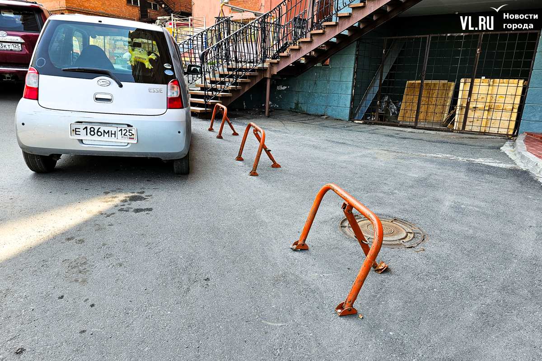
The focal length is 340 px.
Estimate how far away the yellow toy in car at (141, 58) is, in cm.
378.9
